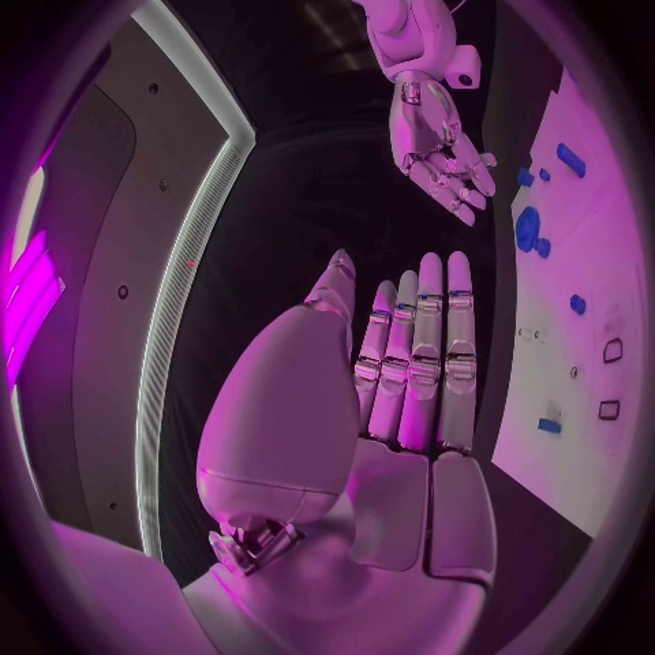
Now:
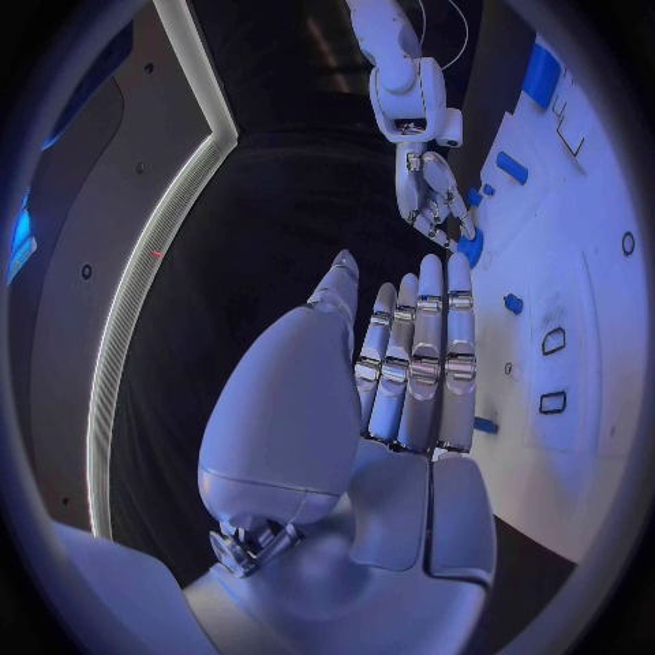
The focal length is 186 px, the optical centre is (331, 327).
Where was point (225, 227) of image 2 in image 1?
[256, 227]
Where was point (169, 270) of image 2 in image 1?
[204, 278]
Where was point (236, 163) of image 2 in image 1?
[258, 161]
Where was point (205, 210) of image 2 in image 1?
[233, 214]
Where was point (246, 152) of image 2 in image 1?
[265, 149]
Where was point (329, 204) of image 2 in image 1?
[361, 189]
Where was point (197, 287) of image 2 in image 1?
[234, 291]
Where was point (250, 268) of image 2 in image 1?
[287, 265]
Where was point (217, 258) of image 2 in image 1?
[252, 260]
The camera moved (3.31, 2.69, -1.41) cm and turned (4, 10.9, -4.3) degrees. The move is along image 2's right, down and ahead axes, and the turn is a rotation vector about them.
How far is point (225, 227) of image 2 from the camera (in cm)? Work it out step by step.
Match in image 1: (256, 227)
Lens distortion: too large to triangulate
Depth ~ 83.3 cm
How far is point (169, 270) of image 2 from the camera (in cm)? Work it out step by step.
Match in image 1: (204, 278)
Lens distortion: too large to triangulate
Depth ~ 84.0 cm
